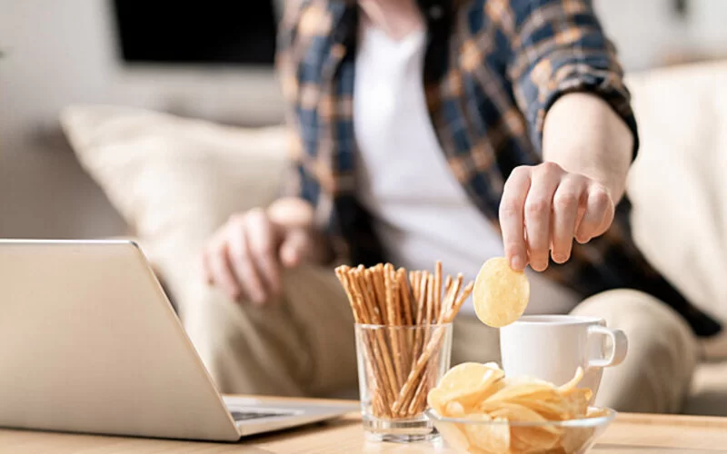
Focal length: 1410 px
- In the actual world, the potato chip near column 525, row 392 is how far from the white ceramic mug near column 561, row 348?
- About 0.14 m.
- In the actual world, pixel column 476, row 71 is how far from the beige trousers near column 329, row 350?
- About 0.45 m.
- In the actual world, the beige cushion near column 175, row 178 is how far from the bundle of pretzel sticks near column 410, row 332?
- About 1.19 m.
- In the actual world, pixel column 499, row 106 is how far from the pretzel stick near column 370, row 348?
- About 0.79 m.
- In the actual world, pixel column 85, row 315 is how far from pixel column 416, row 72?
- About 0.90 m.
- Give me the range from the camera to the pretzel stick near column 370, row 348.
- About 1.20 m.
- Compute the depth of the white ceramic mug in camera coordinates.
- About 1.18 m.
